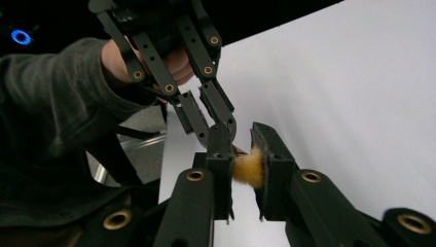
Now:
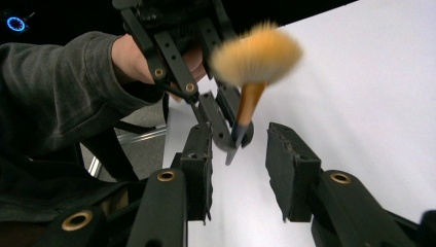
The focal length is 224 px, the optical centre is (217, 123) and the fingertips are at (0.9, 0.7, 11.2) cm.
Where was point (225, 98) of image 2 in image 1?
[206, 96]
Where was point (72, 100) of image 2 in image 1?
[68, 106]
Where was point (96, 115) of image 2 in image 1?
[92, 121]
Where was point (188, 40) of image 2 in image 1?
[171, 39]
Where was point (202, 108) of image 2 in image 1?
[182, 108]
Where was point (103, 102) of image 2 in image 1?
[97, 107]
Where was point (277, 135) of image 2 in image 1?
[257, 134]
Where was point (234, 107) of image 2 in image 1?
[216, 105]
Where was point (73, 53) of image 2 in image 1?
[67, 59]
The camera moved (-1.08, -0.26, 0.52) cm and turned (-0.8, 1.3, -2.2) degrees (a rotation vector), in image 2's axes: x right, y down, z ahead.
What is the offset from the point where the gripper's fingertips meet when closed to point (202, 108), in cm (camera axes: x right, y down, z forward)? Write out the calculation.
Match in image 1: (182, 108)
Lens distortion: small, but the shift is too small to rely on once the turn is undone
Depth ≈ 14.4 cm
Right of the camera = (x - centre x) · depth / focal length = (202 - 217) · 14.4 / 224 = -1.0 cm
Down from the camera = (y - centre y) · depth / focal length = (108 - 123) · 14.4 / 224 = -1.0 cm
Offset = (right, down, depth) - fingertips = (-1.0, -1.0, 14.4) - (0.9, 0.7, 11.2) = (-1.9, -1.7, 3.2) cm
Would closing now pinch that exact spot? no
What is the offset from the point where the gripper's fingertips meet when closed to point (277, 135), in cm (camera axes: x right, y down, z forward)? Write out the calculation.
Match in image 1: (257, 134)
Lens distortion: small
Without the rotation = (257, 134) rotated by (0.8, -1.3, 2.2) degrees = (251, 132)
Disparity in x = 251 - 277 = -26 px
Pixels from centre = 251 - 217 = 34 px
Depth = (focal length · move right - pixels from centre · move ahead) / disparity = (224 · (-1.08) - 34 · 0.52) / (-26) = (-241.92 - 17.68) / (-26) = -259.6 / (-26) = 10.0 cm
Right of the camera = (x - centre x) · depth / focal length = (277 - 217) · 10.0 / 224 = 2.7 cm
Down from the camera = (y - centre y) · depth / focal length = (135 - 123) · 10.0 / 224 = 0.5 cm
Offset = (right, down, depth) - fingertips = (2.7, 0.5, 10.0) - (0.9, 0.7, 11.2) = (1.8, -0.2, -1.2) cm
Would closing now pinch that exact spot? yes
